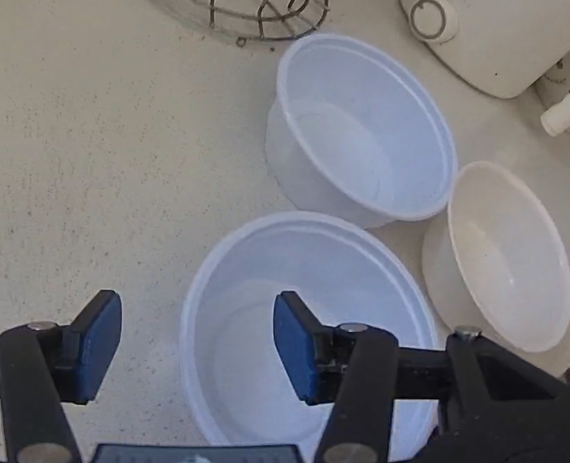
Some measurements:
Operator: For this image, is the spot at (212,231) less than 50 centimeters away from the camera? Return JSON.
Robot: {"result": true}
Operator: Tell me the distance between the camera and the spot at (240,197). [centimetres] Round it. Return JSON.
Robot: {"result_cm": 27}
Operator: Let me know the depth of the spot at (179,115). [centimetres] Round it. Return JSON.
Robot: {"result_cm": 27}
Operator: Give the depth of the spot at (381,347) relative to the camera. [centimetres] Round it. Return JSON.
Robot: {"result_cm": 10}
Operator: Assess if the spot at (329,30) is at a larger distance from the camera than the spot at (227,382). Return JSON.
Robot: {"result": true}
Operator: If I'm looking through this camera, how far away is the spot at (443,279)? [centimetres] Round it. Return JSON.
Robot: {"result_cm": 27}
